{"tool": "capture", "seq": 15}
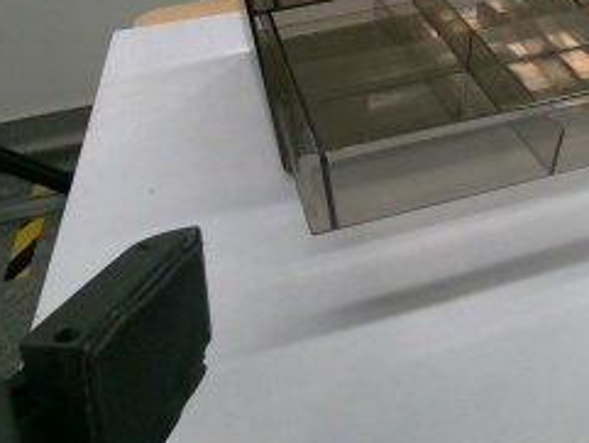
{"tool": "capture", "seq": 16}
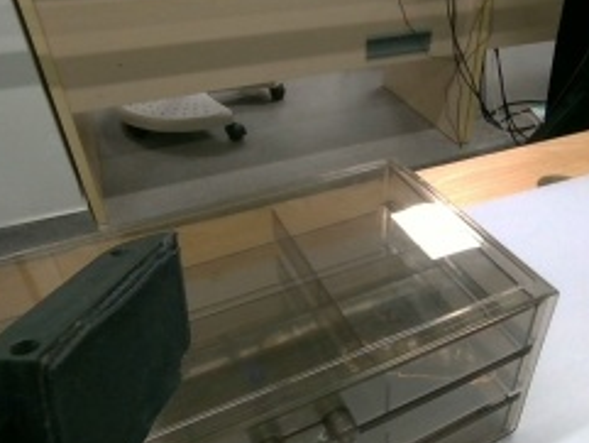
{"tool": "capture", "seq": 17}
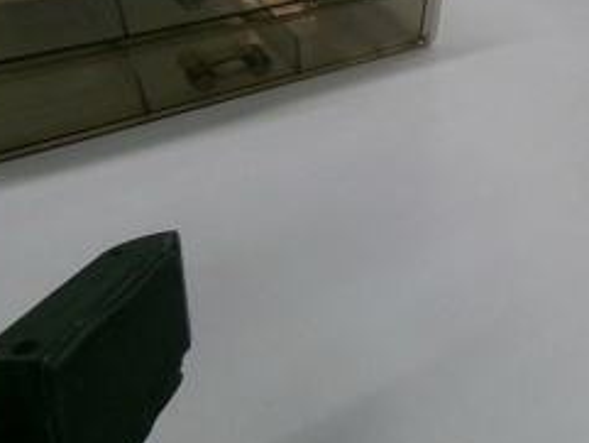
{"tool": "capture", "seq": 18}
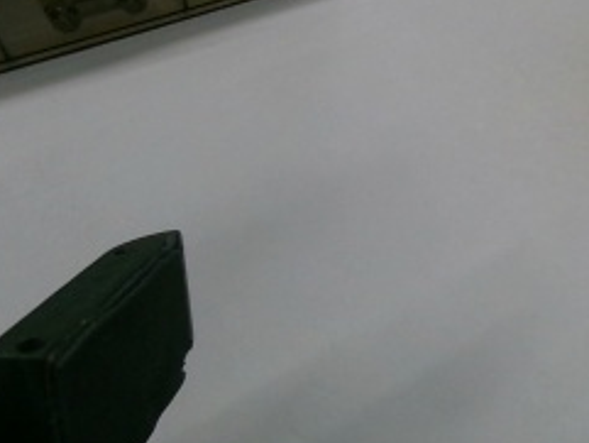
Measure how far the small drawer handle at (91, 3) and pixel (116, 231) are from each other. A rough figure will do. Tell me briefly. 4 in or so.
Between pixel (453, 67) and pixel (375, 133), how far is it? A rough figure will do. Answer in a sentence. It's about 2 in.
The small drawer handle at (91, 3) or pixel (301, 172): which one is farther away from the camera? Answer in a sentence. The small drawer handle at (91, 3) is further away.
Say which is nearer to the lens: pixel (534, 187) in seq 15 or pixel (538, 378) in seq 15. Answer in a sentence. The closer one is pixel (538, 378) in seq 15.
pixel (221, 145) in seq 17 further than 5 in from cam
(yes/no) Yes
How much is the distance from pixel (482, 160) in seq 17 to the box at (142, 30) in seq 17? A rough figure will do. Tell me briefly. Roughly 6 in.
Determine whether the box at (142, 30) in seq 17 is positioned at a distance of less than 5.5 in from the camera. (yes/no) No
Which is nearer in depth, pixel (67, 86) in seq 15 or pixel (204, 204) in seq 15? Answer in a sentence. That's pixel (204, 204) in seq 15.
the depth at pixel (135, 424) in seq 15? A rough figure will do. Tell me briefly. 3 in, roughly.
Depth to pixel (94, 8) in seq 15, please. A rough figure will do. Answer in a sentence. Pixel (94, 8) in seq 15 sits about 51 in away.
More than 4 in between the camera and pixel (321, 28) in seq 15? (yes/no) Yes
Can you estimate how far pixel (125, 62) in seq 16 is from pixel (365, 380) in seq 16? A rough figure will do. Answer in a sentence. That's roughly 49 in.
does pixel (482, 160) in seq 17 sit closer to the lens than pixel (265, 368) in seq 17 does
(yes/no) No
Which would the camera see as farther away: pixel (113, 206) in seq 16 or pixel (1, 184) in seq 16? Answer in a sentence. My answer is pixel (113, 206) in seq 16.
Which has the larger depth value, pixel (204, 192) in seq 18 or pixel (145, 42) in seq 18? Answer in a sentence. It's pixel (145, 42) in seq 18.
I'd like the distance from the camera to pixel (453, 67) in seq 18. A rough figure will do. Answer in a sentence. I'd say 8 in.
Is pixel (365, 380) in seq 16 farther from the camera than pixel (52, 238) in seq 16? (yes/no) No
